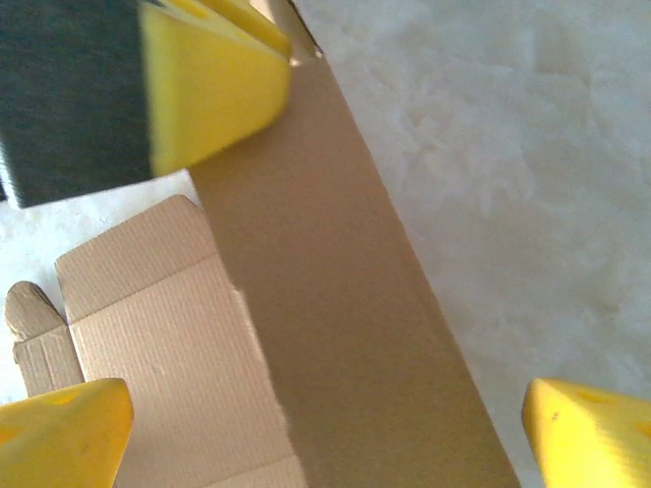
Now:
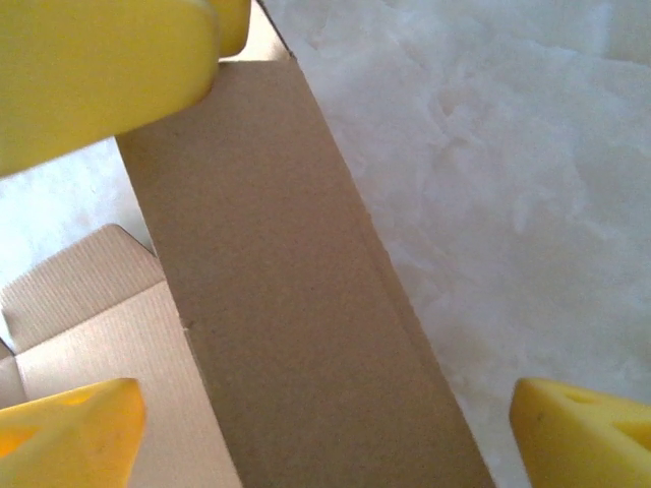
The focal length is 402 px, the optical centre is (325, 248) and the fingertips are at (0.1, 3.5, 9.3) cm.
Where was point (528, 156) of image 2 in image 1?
[485, 154]
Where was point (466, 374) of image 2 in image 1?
[460, 340]
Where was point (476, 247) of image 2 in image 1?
[453, 232]
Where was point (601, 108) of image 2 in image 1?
[537, 111]
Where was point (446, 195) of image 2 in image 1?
[423, 192]
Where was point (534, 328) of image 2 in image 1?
[508, 294]
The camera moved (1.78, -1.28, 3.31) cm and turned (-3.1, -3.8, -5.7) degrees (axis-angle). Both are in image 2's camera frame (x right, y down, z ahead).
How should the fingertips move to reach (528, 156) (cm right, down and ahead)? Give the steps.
In image 1: (485, 154)
Lens distortion: small, but the point shifts too little to triangulate reliably
Depth ≈ 19.6 cm
Right of the camera ≈ 10.0 cm
Down from the camera ≈ -4.6 cm
From the fingertips = (right, down, depth) − fingertips = (10.0, -4.6, 19.6) − (0.1, 3.5, 9.3) = (9.9, -8.1, 10.3) cm
Between the fingers? no
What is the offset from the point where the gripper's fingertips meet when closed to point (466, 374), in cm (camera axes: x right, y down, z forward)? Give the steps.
In image 1: (460, 340)
Lens distortion: small
Without the rotation = (460, 340) rotated by (3.1, 3.8, 5.7) degrees = (480, 334)
Disparity in y = 334 − 374 = -40 px
Pixels from centre = 334 − 248 = 86 px
Depth = (focal length × move down − pixels from centre × move ahead) ÷ disparity = (402 × (-1.28) − 86 × 3.31) ÷ (-40) = (-514.56 − 284.66) ÷ (-40) = -799.22 ÷ (-40) = 20.0 cm
Right of the camera = (x − centre x) × depth ÷ focal length = (466 − 325) × 20.0 ÷ 402 = 7.0 cm
Down from the camera = (y − centre y) × depth ÷ focal length = (374 − 248) × 20.0 ÷ 402 = 6.3 cm
From the fingertips = (right, down, depth) − fingertips = (7.0, 6.3, 20.0) − (0.1, 3.5, 9.3) = (6.9, 2.8, 10.7) cm
Between the fingers? no
